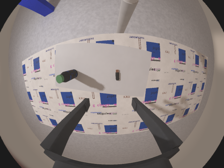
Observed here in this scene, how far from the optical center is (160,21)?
876mm

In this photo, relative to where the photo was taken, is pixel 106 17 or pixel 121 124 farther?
pixel 106 17

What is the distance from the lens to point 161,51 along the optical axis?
12.30 inches

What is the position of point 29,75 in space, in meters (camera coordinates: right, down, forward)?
(-0.625, -0.065, 0.335)

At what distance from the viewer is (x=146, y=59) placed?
32.5 centimetres

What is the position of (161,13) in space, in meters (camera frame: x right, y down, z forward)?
(0.983, -1.390, 0.810)

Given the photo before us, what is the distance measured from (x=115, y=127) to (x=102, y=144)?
1.920 meters

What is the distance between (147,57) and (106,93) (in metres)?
0.268

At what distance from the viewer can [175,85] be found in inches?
14.29

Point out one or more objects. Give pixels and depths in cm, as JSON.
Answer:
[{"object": "USB stick", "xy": [117, 74], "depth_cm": 33.7}, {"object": "bottle", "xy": [66, 76], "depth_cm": 25.0}]

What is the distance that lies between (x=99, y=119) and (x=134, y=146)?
236.7cm

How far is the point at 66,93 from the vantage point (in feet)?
1.216

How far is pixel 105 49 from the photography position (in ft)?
1.030

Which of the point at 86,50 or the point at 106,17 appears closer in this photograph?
the point at 86,50

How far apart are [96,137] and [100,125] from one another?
1.611 m

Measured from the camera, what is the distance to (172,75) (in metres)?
0.347

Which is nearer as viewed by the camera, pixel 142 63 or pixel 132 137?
pixel 142 63

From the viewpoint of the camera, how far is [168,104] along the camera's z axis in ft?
1.315
